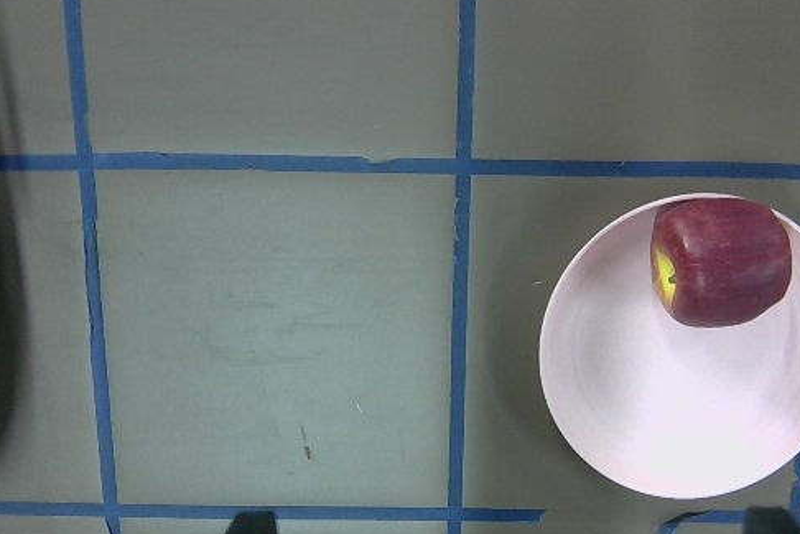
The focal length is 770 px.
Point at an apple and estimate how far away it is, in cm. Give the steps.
Position in the image: (720, 249)
Opposite edges: (651, 262), (790, 262)
Size in pixels = 790 − 651 = 139 px
True size ≈ 7.8 cm
Depth = focal length × true size / size in pixels = 770 × 7.8 / 139 = 43.2 cm
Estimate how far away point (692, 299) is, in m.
0.433
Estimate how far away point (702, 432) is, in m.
0.517
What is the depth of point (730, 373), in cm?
51.1
